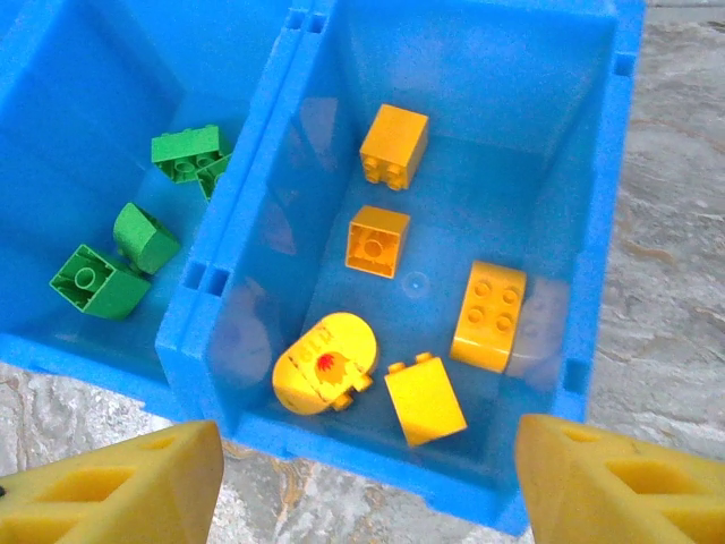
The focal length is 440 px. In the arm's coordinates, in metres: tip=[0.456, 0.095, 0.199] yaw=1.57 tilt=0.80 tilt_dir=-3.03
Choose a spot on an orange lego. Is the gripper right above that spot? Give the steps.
Orange lego: at (482, 345)
Spot straight below the gripper: (401, 435)
Offset right in the picture ≈ 0.047 m
Offset up in the picture ≈ 0.047 m
Picture right, in the arm's axes = (cos(yaw), sin(yaw)) = (cos(1.57), sin(1.57)) = (0.001, 1.000)
Picture up, in the arm's axes = (-sin(yaw), cos(yaw)) = (-1.000, 0.001)
Move = offset right × picture right + offset up × picture up = 0.047 × (0.001, 1.000) + 0.047 × (-1.000, 0.001) = (-0.047, 0.047) m
Target = tip + move = (0.456, 0.095) + (-0.047, 0.047) = (0.409, 0.142) m
Distance to move = √((-0.047)² + 0.047²) = 0.066 m
Lined up (within 0.02 m)? 0.066 ≥ 0.02, so no
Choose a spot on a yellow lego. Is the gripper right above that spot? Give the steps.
Yellow lego: at (393, 146)
Spot straight below the gripper: (401, 435)
Offset right in the picture ≈ 0.004 m
Offset up in the picture ≈ 0.170 m
Picture right, in the arm's axes = (cos(yaw), sin(yaw)) = (cos(1.57), sin(1.57)) = (0.001, 1.000)
Picture up, in the arm's axes = (-sin(yaw), cos(yaw)) = (-1.000, 0.001)
Move = offset right × picture right + offset up × picture up = 0.004 × (0.001, 1.000) + 0.170 × (-1.000, 0.001) = (-0.170, 0.004) m
Target = tip + move = (0.456, 0.095) + (-0.170, 0.004) = (0.286, 0.099) m
Distance to move = √((-0.170)² + 0.004²) = 0.170 m
Lined up (within 0.02 m)? 0.170 ≥ 0.02, so no
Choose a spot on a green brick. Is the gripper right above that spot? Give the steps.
Green brick: at (94, 282)
Spot straight below the gripper: (401, 435)
Offset right in the picture ≈ -0.180 m
Offset up in the picture ≈ 0.089 m
Picture right, in the arm's axes = (cos(yaw), sin(yaw)) = (cos(1.57), sin(1.57)) = (0.001, 1.000)
Picture up, in the arm's axes = (-sin(yaw), cos(yaw)) = (-1.000, 0.001)
Move = offset right × picture right + offset up × picture up = -0.180 × (0.001, 1.000) + 0.089 × (-1.000, 0.001) = (-0.089, -0.180) m
Target = tip + move = (0.456, 0.095) + (-0.089, -0.180) = (0.367, -0.085) m
Distance to move = √((-0.089)² + (-0.180)²) = 0.201 m
Lined up (within 0.02 m)? 0.201 ≥ 0.02, so no
